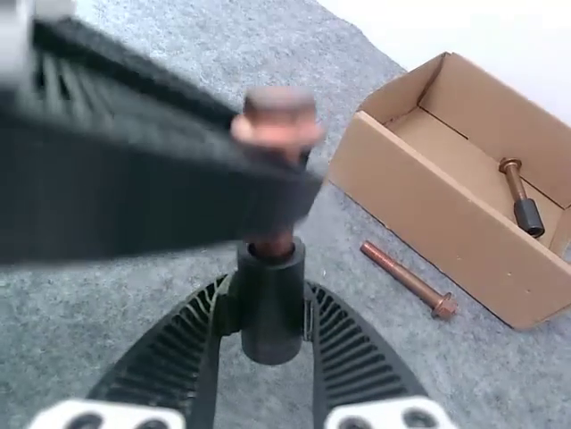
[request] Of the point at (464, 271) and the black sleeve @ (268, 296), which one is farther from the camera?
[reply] point at (464, 271)
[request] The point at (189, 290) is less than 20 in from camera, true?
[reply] Yes
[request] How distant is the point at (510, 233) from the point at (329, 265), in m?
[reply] 0.116
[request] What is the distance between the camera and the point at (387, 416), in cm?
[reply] 7.3
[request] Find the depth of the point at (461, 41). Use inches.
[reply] 17.1
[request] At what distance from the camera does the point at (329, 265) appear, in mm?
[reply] 279
